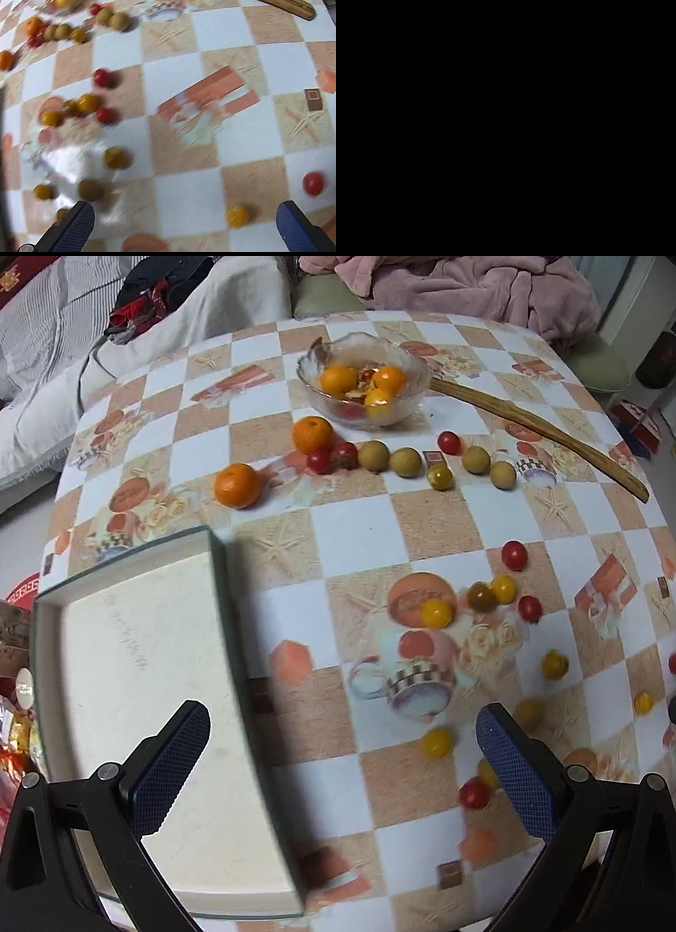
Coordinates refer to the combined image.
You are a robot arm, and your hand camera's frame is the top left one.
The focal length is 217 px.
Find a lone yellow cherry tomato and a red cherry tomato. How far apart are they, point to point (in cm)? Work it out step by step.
Lone yellow cherry tomato: pixel (237, 215), depth ≈ 18.2 cm
Red cherry tomato: pixel (312, 183), depth ≈ 17.5 cm
Offset in the image plane ≈ 7.8 cm
Depth offset = 18.2 - 17.5 = 0.7 cm
Total distance = √(offset in the image plane² + depth offset²) = √(7.8² + 0.7²) = 7.8 cm
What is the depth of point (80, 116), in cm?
23.6
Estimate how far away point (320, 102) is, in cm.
20.2
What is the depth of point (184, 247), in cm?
19.8
